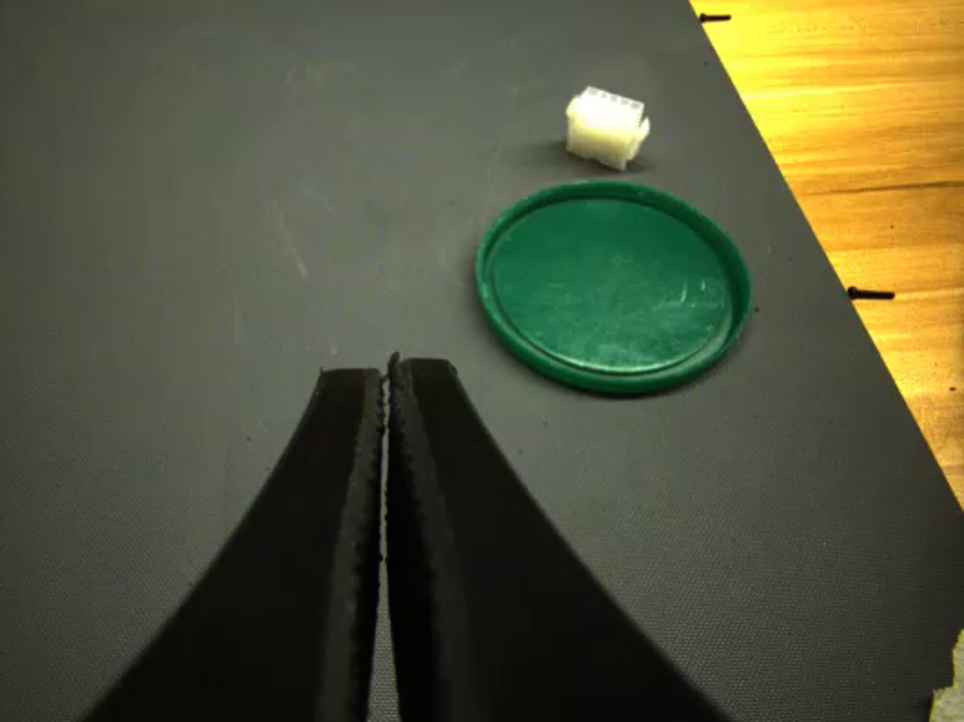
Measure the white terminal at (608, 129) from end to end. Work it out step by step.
Actual size ≈ 2.7 cm
Edges: (565, 114), (642, 141)
Apparent size = √((642 − 565)² + (141 − 114)²) = 82 px
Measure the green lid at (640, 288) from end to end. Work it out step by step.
Actual size ≈ 8.0 cm
Edges: (476, 288), (750, 288)
Apparent size = 750 − 476 = 274 px
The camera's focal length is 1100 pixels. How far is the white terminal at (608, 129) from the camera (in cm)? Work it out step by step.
Distance from the camera = focal length × actual size ÷ apparent size = 1100 × 2.7 ÷ 82 = 36.2 cm
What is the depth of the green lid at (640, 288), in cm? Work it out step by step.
Distance from the camera = focal length × actual size ÷ apparent size = 1100 × 8.0 ÷ 274 = 32.1 cm
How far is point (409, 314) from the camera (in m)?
0.337
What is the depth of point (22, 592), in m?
0.285
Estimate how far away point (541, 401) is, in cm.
31.1
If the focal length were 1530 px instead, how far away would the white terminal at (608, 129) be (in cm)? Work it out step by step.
Distance from the camera = focal length × actual size ÷ apparent size = 1530 × 2.7 ÷ 82 = 50.4 cm
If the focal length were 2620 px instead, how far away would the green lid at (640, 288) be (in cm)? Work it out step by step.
Distance from the camera = focal length × actual size ÷ apparent size = 2620 × 8.0 ÷ 274 = 76.5 cm
